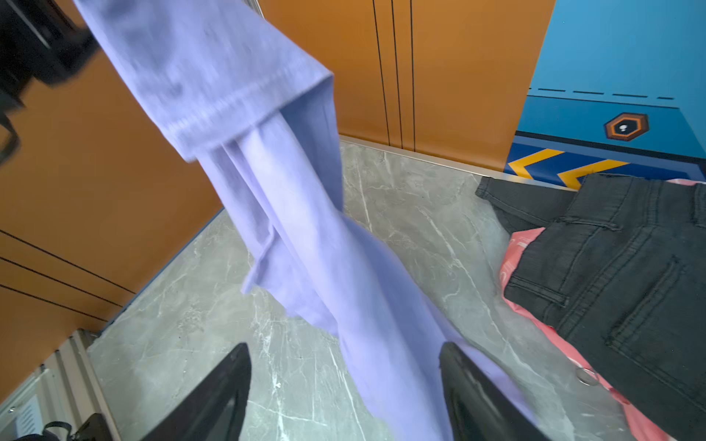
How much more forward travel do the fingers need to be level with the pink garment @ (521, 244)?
235 millimeters from the fingertips.

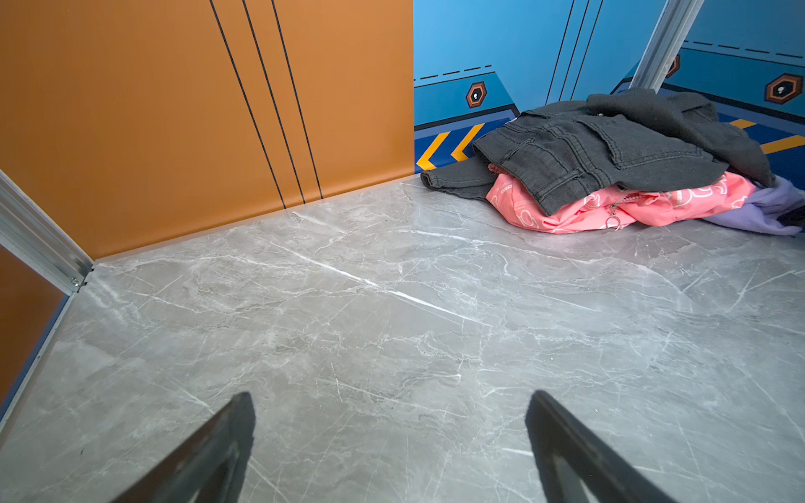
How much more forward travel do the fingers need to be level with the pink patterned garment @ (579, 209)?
289 millimeters from the fingertips.

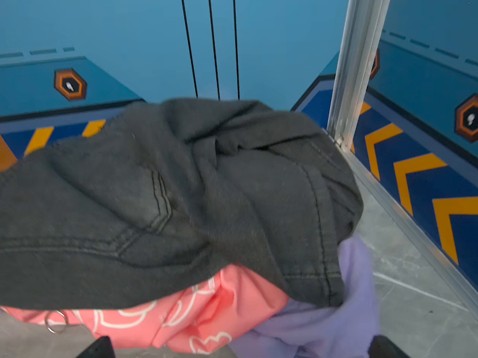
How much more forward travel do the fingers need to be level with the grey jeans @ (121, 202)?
121 millimeters from the fingertips.

